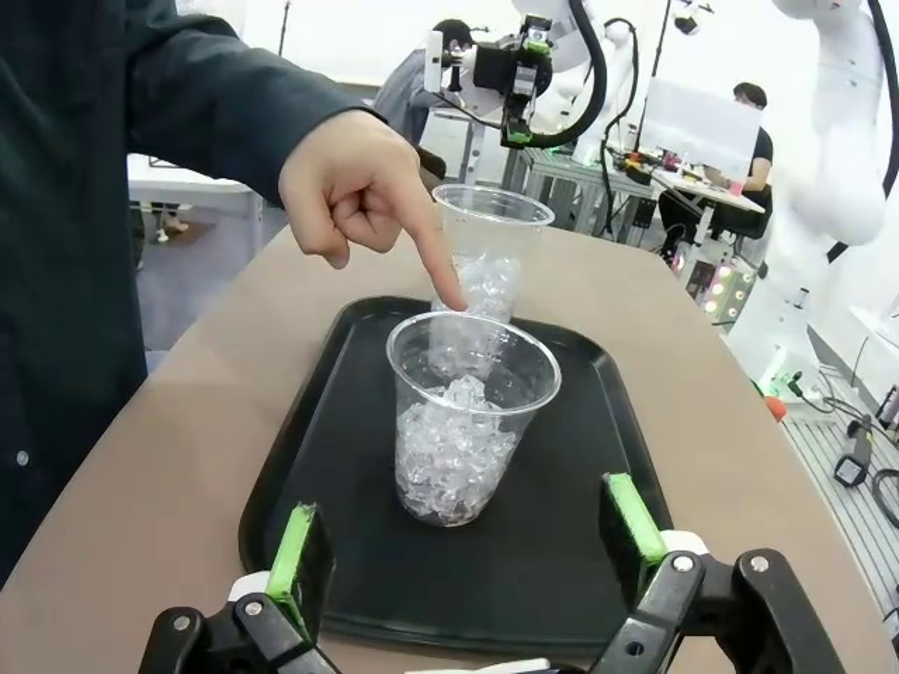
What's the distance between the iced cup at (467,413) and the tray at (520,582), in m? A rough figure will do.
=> Approximately 0.12 metres.
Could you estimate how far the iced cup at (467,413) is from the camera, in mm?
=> 228 millimetres from the camera.
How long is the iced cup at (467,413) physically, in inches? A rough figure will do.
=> About 4 inches, I think.
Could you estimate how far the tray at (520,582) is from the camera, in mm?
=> Maybe 271 millimetres.
